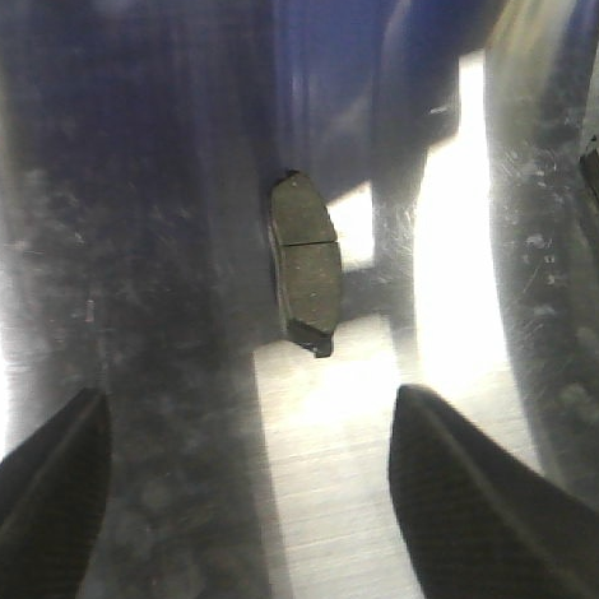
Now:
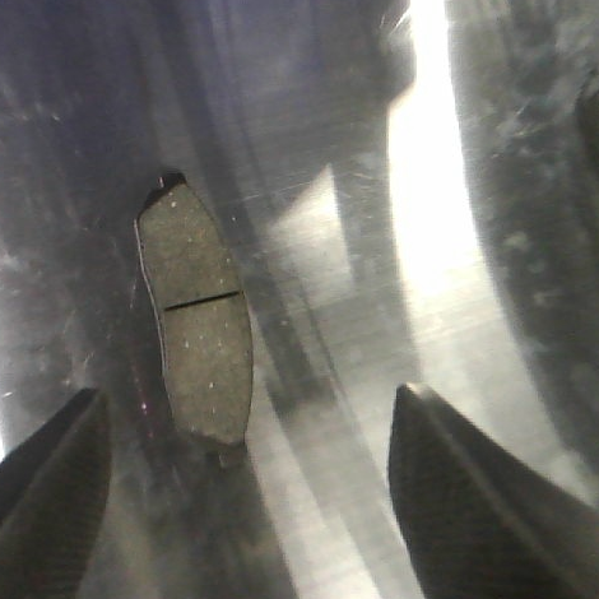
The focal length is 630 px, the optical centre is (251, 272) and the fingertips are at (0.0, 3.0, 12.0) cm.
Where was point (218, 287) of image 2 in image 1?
[321, 236]
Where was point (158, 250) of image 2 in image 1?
[282, 209]
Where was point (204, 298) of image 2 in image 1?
[312, 241]
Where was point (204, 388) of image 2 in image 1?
[308, 295]
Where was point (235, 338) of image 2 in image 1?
[331, 268]
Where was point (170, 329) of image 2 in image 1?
[287, 257]
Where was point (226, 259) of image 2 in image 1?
[327, 220]
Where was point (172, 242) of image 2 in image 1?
[292, 206]
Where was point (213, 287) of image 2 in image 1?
[318, 236]
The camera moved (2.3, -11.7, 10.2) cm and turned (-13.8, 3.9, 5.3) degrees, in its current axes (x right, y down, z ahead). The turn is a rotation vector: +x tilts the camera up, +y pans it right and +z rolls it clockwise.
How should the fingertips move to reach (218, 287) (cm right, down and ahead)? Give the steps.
Same point in image 1: (321, 236)
Lens distortion: small
Without the rotation = (321, 236) rotated by (13.8, -3.9, -5.3) degrees = (269, 75)
Parallax in y = 75 - 287 = -212 px
Pixels from centre = 75 - 272 = -197 px
Depth = (focal length · move down - pixels from centre · move ahead) / parallax = (630 · (-11.7) - (-197) · 10.2) / (-212) = (-7371 - (-2009.4)) / (-212) = -5361.6 / (-212) = 25.3 cm
Right of the camera = (x - centre x) · depth / focal length = (218 - 251) · 25.3 / 630 = -1.3 cm
Down from the camera = (y - centre y) · depth / focal length = (287 - 272) · 25.3 / 630 = 0.6 cm
From the fingertips = (right, down, depth) - fingertips = (-1.3, 0.6, 25.3) - (0.0, 3.0, 12.0) = (-1.3, -2.4, 13.3) cm
Between the fingers? no
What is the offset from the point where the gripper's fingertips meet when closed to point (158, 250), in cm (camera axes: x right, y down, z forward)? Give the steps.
Same point in image 1: (282, 209)
Lens distortion: small
Without the rotation = (282, 209) rotated by (13.8, -3.9, -5.3) degrees = (226, 48)
Parallax in y = 48 - 250 = -202 px
Pixels from centre = 48 - 272 = -224 px
Depth = (focal length · move down - pixels from centre · move ahead) / parallax = (630 · (-11.7) - (-224) · 10.2) / (-202) = (-7371 - (-2284.8)) / (-202) = -5086.2 / (-202) = 25.2 cm
Right of the camera = (x - centre x) · depth / focal length = (158 - 251) · 25.2 / 630 = -3.7 cm
Down from the camera = (y - centre y) · depth / focal length = (250 - 272) · 25.2 / 630 = -0.9 cm
From the fingertips = (right, down, depth) - fingertips = (-3.7, -0.9, 25.2) - (0.0, 3.0, 12.0) = (-3.7, -3.9, 13.2) cm
Between the fingers? no
